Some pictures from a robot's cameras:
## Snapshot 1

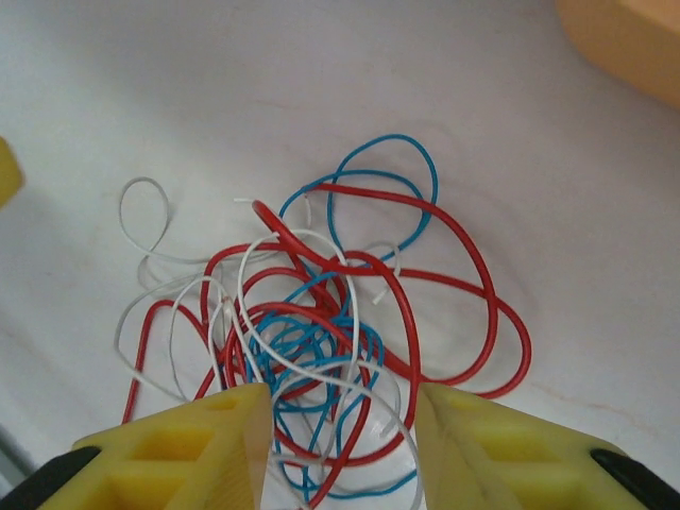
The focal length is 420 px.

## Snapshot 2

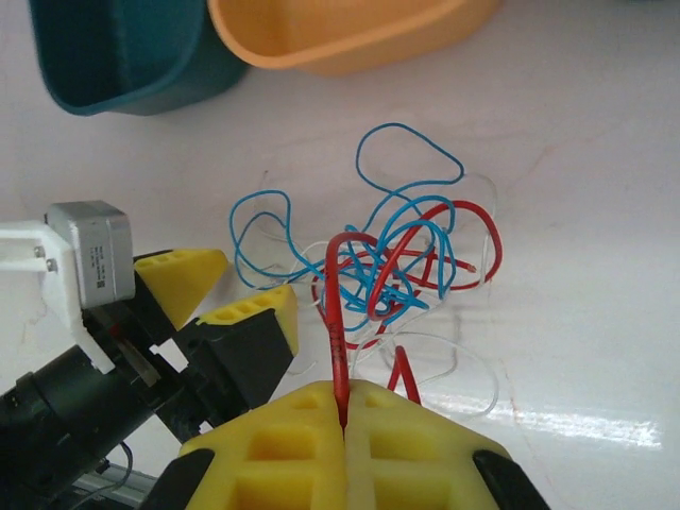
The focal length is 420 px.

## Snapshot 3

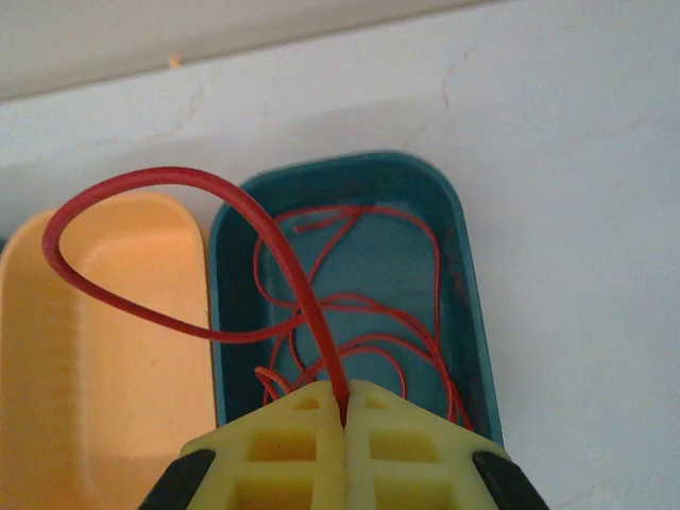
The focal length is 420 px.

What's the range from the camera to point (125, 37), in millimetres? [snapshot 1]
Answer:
212
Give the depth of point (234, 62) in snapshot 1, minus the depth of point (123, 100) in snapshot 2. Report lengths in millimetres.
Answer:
-75
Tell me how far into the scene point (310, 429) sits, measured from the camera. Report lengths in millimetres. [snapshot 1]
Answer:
192
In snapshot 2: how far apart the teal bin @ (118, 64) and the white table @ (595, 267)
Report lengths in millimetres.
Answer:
382
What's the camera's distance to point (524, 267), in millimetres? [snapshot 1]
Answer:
162
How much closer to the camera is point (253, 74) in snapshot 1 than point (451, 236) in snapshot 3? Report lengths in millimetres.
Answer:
76
